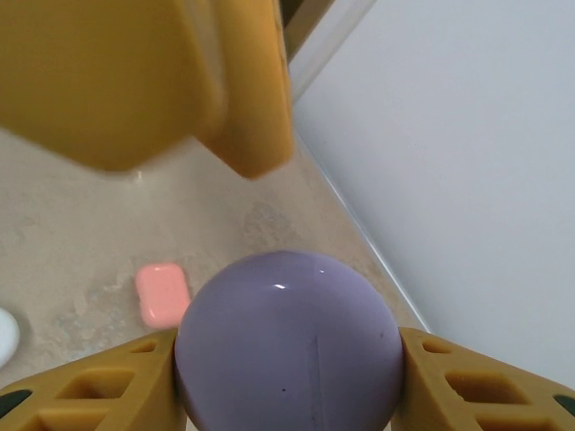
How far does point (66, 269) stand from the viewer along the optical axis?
326mm

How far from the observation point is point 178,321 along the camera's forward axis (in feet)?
1.112

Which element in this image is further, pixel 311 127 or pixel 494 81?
pixel 311 127

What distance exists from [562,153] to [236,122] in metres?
0.519

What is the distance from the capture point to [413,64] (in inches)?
22.57

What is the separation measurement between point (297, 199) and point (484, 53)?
321 millimetres

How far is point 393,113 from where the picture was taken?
24.05 inches

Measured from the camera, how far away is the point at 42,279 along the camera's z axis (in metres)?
0.311

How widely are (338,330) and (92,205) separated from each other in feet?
1.172

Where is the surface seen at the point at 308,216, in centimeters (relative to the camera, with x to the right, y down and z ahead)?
(3.0, 0.1, 54.1)

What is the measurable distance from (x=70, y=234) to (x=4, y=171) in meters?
0.081

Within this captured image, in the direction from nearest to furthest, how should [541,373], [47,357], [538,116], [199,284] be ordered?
[47,357]
[199,284]
[538,116]
[541,373]

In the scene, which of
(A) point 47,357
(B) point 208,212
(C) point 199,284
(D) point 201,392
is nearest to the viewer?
(D) point 201,392

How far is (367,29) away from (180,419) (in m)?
0.653

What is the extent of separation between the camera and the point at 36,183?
1.146 feet

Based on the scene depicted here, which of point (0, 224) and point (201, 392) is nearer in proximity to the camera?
point (201, 392)

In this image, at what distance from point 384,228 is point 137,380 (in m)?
0.628

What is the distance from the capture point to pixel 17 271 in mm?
304

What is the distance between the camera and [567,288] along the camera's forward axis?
1.619 ft

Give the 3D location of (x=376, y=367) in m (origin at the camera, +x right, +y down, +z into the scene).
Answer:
(0.017, 0.030, 0.074)

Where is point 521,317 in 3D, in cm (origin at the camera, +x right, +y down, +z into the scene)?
(33.7, 14.7, 54.1)

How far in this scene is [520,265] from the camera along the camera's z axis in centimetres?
52.7

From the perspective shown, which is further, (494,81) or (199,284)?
(494,81)
